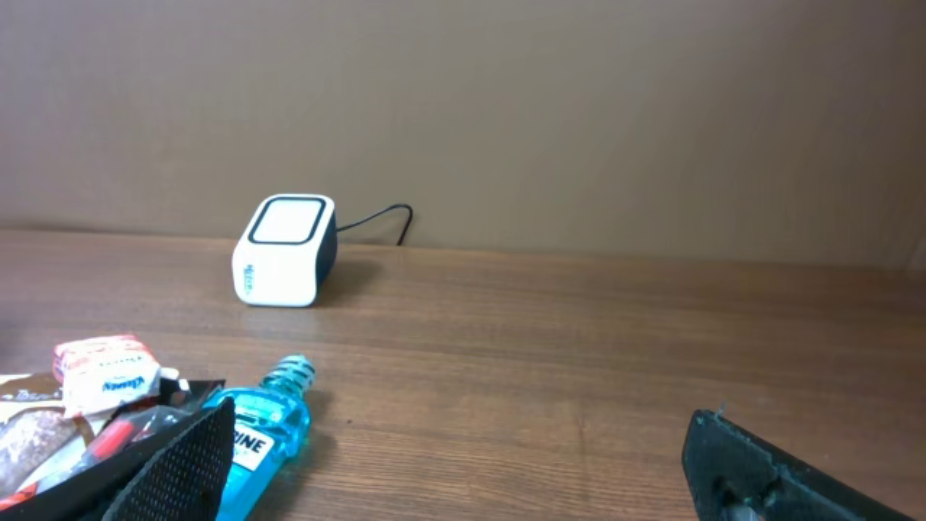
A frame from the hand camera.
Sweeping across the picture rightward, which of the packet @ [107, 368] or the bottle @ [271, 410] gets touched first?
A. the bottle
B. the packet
B
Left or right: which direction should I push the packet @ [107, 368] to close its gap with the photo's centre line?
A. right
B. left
A
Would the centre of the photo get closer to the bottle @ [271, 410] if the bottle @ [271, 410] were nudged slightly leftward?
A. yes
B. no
B
